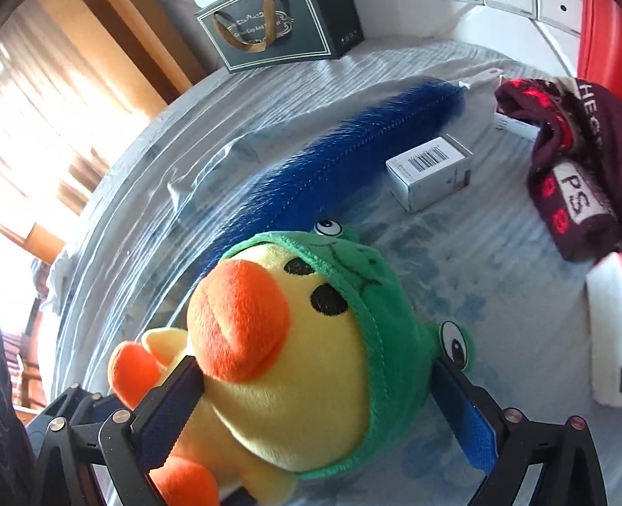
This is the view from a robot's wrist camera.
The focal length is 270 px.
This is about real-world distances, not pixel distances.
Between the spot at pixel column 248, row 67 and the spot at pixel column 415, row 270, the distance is 518 mm.
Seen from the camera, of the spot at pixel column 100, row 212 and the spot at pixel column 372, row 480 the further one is the spot at pixel column 100, row 212.
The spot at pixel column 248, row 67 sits 442 mm from the camera.
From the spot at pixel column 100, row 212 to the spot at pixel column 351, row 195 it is 488 mm.
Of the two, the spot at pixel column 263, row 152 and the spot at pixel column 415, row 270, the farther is the spot at pixel column 263, row 152.
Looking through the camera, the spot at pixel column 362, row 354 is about 82 mm away.
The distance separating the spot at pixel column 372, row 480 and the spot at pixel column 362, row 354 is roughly 98 mm.
